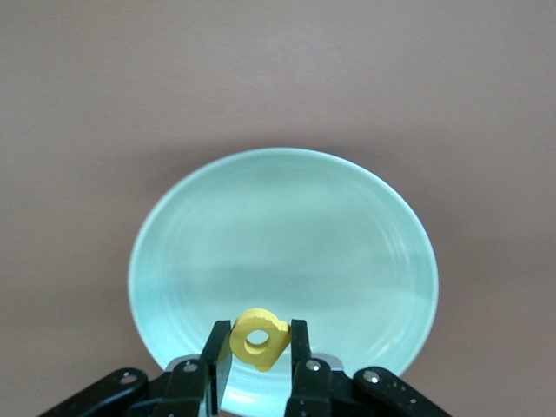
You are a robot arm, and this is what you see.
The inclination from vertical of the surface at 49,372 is 90°.
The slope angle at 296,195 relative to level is 12°.
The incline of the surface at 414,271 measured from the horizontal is 36°.
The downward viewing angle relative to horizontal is 74°.
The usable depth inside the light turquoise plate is 0.02 m.
